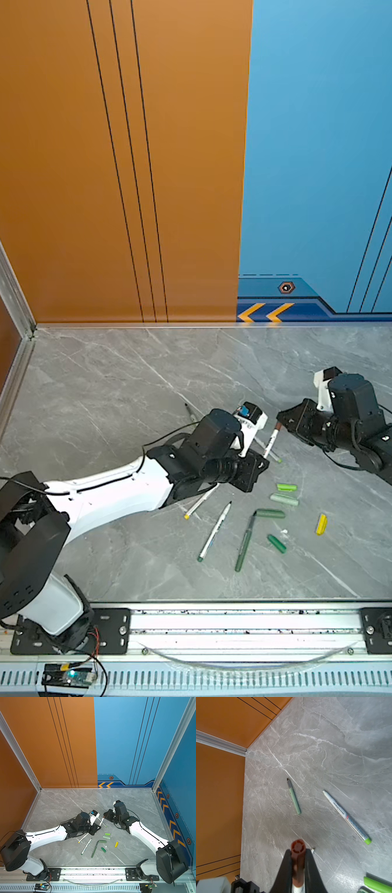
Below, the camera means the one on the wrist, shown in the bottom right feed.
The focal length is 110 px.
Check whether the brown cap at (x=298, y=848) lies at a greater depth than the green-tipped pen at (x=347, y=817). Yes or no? No
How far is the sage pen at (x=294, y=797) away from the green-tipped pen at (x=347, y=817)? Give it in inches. 6.4 inches
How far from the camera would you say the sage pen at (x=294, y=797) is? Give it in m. 0.329 metres
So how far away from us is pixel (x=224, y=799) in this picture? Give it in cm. 65.6 centimetres
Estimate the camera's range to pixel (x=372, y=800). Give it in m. 0.189 metres
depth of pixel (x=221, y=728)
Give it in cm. 58.1 centimetres
